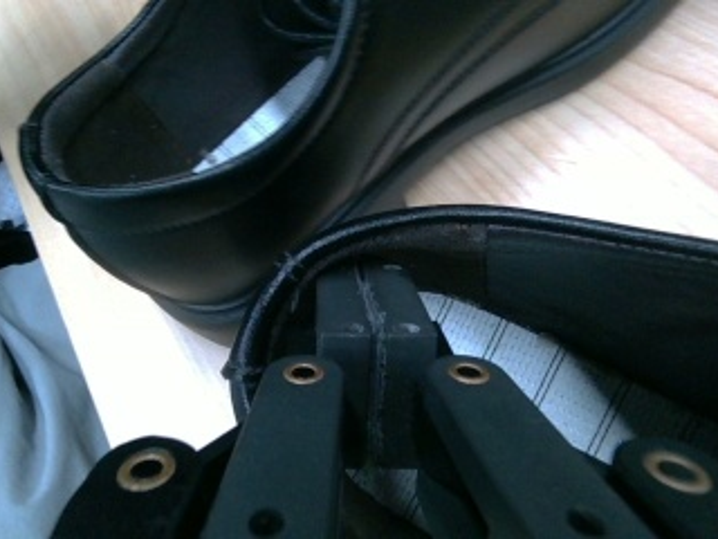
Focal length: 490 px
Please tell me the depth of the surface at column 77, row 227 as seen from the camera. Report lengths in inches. I'd estimate 4.5 in.
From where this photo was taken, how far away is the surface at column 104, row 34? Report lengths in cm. Close to 28.9 cm.
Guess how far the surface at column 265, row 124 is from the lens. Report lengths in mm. It's roughly 185 mm from the lens.
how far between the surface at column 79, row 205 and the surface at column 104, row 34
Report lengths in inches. Close to 9.5 in.
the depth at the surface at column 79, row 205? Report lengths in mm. Roughly 108 mm.
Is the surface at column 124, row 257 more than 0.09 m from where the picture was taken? yes
